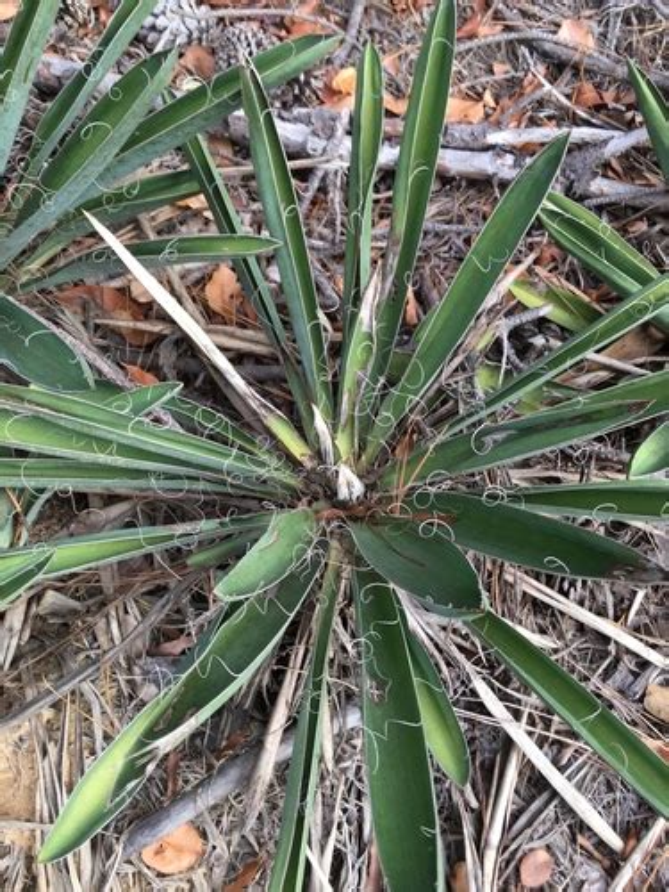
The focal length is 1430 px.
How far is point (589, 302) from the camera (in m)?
1.505
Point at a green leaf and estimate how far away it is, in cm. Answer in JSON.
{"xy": [288, 238], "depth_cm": 130.8}
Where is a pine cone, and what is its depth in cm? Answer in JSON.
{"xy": [239, 43], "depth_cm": 158.7}
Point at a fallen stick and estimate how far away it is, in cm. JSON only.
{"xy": [213, 791], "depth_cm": 130.1}
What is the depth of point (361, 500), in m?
1.273
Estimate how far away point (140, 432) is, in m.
1.177
